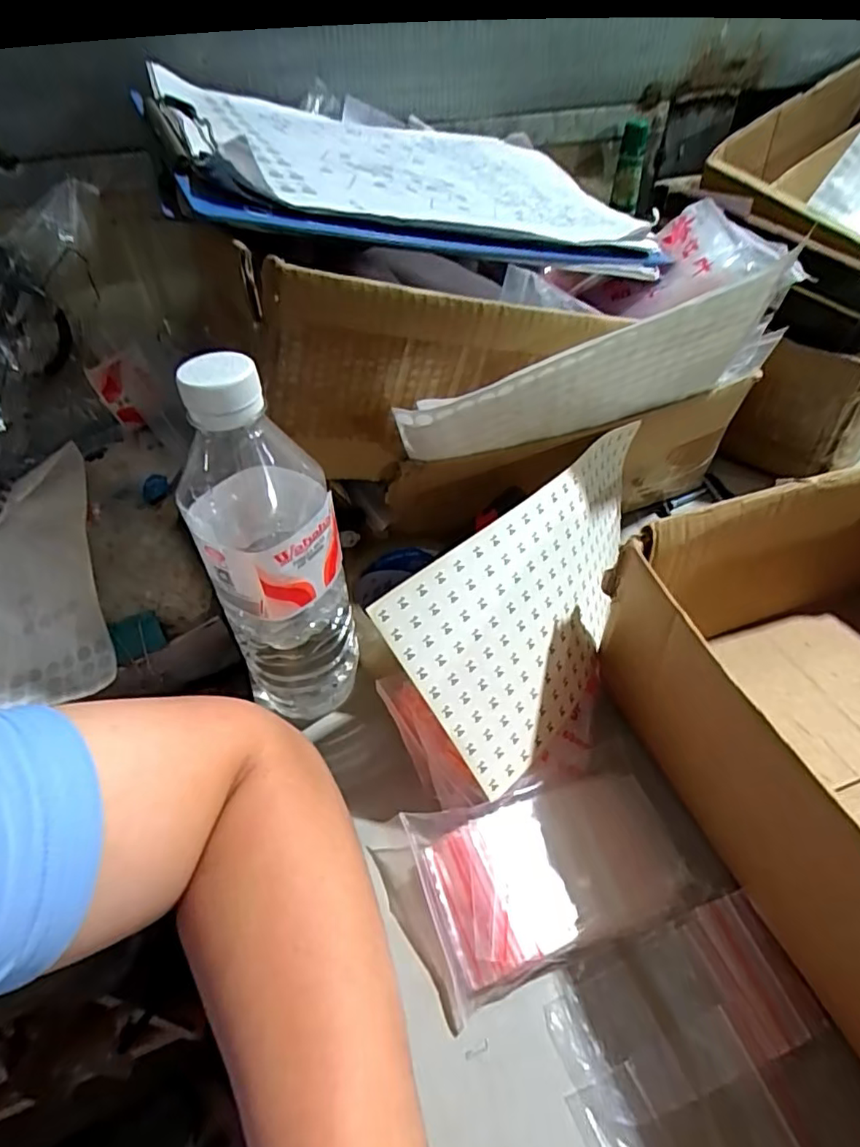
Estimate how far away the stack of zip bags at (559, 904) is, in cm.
29.6
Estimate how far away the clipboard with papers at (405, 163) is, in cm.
41.3
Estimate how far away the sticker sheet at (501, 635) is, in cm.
35.7
